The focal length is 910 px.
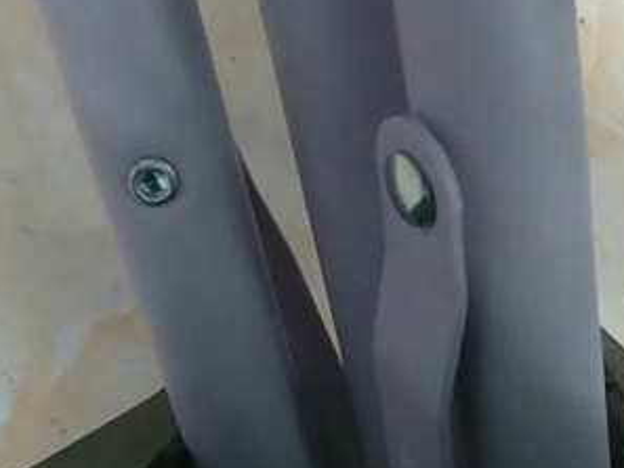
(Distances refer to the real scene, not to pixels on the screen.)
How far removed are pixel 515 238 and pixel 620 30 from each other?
0.136 metres

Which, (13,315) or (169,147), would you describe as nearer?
(169,147)

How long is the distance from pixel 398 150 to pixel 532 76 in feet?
0.042

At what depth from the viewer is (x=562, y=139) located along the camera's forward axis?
2.81 inches

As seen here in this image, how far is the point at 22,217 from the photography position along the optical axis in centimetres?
17.9

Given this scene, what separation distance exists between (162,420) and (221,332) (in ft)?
0.064

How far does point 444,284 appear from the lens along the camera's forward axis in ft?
0.254

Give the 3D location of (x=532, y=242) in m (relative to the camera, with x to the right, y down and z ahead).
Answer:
(0.018, 0.001, 0.074)

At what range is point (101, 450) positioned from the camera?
95mm

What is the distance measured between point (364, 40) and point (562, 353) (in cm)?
3.5

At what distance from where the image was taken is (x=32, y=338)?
17.8 centimetres

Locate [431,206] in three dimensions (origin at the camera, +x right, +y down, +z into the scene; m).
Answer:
(0.010, -0.002, 0.075)

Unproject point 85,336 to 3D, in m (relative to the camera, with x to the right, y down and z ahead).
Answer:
(-0.042, 0.020, 0.179)

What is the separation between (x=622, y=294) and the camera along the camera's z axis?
187 millimetres

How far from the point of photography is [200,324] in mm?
88

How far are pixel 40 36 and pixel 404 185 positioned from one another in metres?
0.126

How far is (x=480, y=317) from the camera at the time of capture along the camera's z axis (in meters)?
0.078

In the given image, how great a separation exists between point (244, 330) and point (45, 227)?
0.101 meters

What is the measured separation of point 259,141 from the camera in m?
0.178
